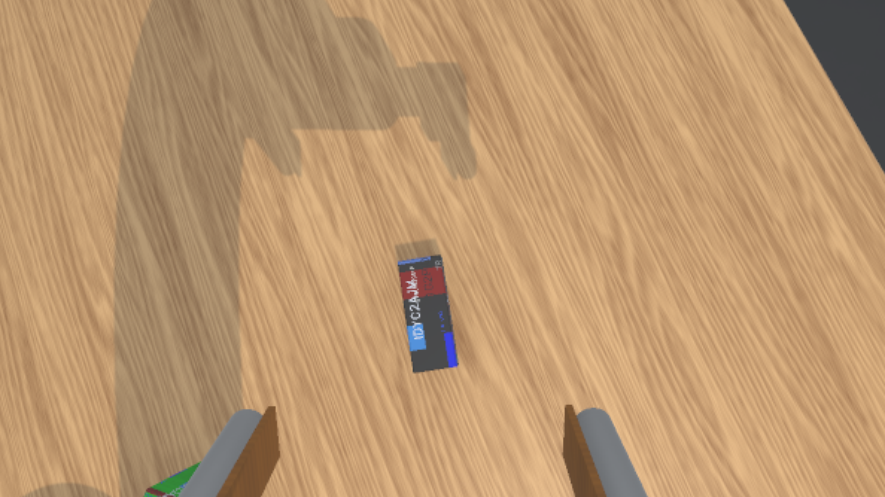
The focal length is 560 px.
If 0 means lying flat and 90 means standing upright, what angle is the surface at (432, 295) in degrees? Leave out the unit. 0
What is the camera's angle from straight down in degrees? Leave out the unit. 8
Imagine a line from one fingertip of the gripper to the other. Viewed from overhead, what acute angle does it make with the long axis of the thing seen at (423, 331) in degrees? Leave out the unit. 81
